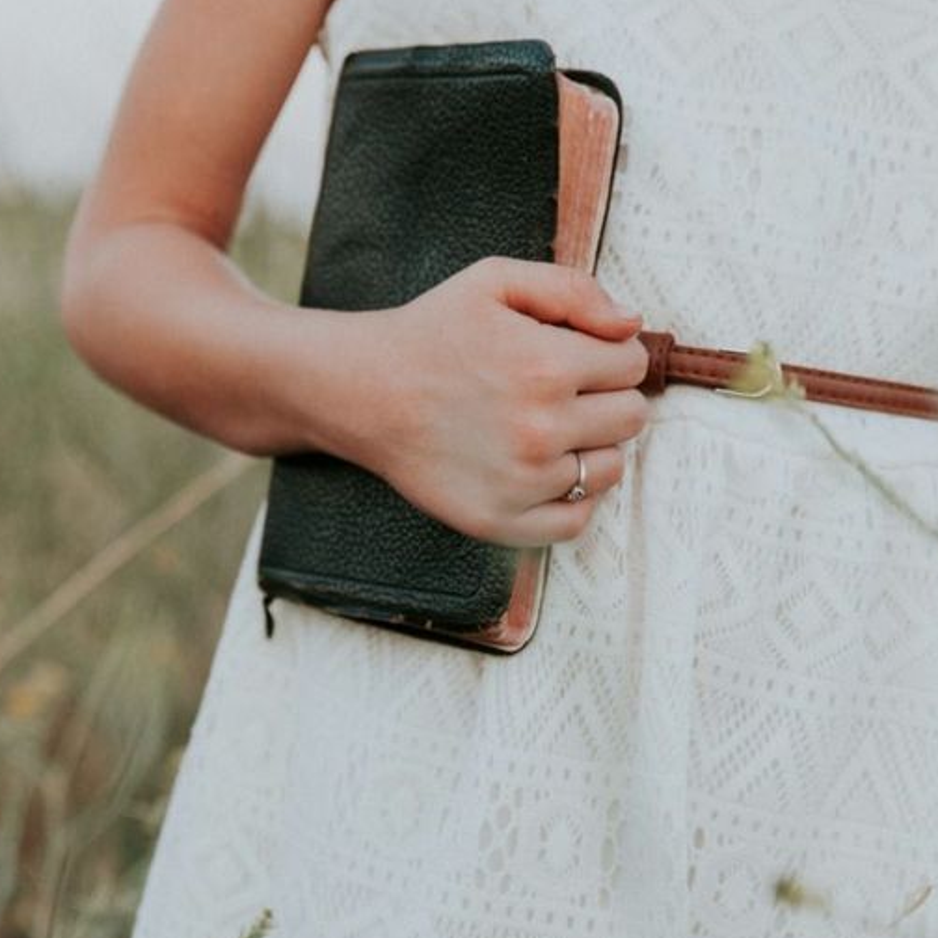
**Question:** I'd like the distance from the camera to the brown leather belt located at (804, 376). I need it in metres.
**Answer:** around 1.036m

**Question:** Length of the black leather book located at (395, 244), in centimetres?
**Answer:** around 21.2cm

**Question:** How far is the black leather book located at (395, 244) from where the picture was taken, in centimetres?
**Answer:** around 105.3cm

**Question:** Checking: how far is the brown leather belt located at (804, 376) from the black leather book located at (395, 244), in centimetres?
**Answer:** around 15.7cm

